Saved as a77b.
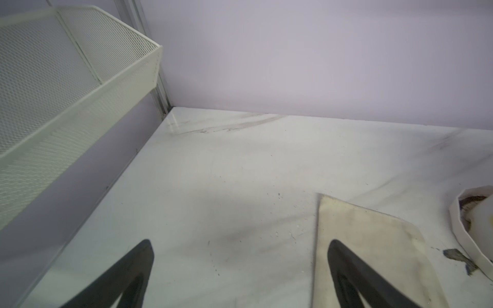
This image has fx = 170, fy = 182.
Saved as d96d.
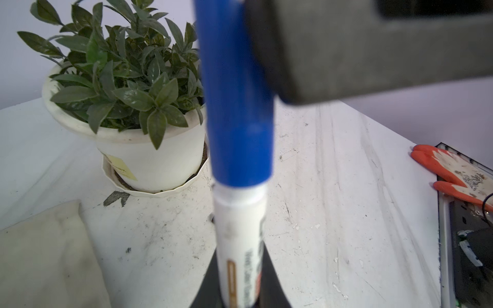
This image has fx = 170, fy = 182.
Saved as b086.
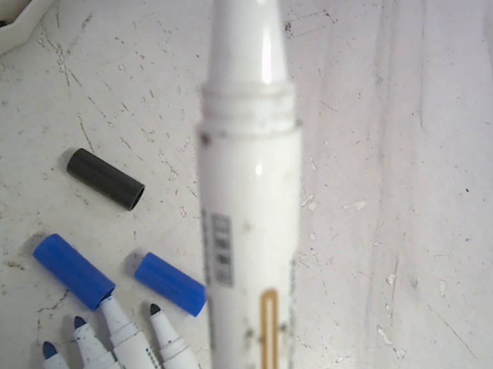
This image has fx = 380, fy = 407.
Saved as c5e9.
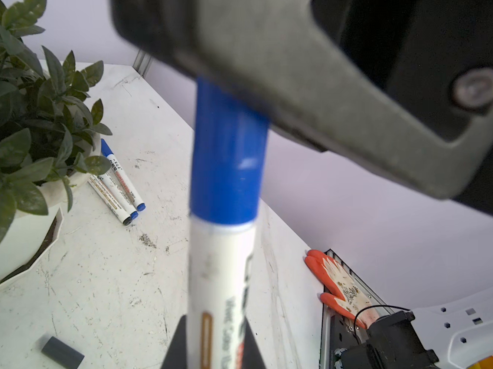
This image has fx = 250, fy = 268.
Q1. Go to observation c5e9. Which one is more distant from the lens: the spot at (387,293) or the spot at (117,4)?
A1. The spot at (387,293)

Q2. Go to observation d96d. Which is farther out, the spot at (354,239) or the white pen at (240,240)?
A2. The spot at (354,239)

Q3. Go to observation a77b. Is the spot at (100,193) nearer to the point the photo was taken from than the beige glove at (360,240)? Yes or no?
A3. No

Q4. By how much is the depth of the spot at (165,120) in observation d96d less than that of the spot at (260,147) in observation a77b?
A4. 23.9cm

